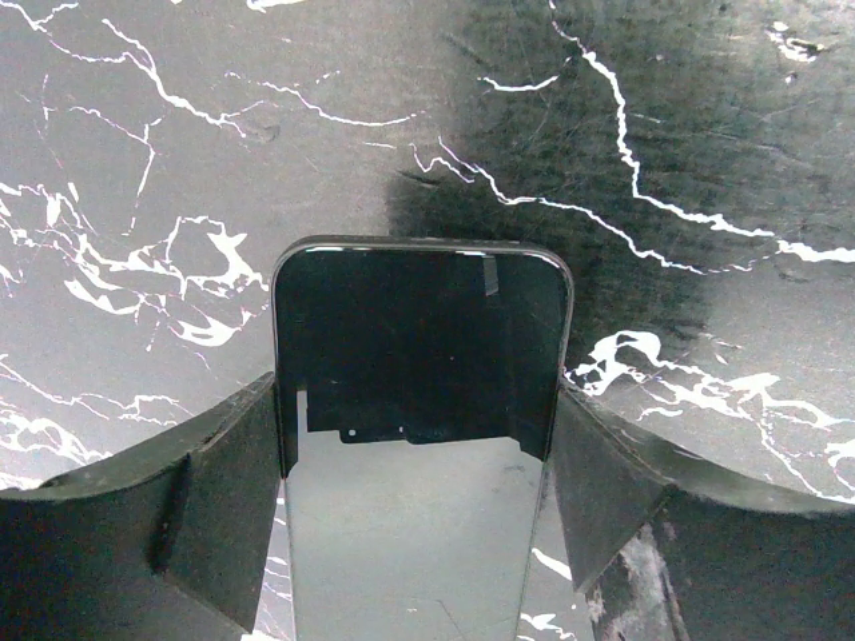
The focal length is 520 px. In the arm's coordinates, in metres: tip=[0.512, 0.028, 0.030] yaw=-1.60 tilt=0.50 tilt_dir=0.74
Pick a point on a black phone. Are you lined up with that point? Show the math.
Black phone: pixel (420, 347)
Spot straight below the gripper: (422, 392)
Offset right in the picture ≈ 0.004 m
Offset up in the picture ≈ 0.024 m
Picture right, in the arm's axes = (cos(yaw), sin(yaw)) = (cos(-1.60), sin(-1.60)) = (-0.029, -1.000)
Picture up, in the arm's axes = (-sin(yaw), cos(yaw)) = (1.000, -0.029)
Move = offset right × picture right + offset up × picture up = 0.004 × (-0.029, -1.000) + 0.024 × (1.000, -0.029) = (0.024, -0.005) m
Goal = tip + move = (0.512, 0.028) + (0.024, -0.005) = (0.536, 0.023) m
Distance to move = √(0.024² + (-0.005)²) = 0.025 m
Lined up (within 0.02 m)? 0.025 ≥ 0.02, so no
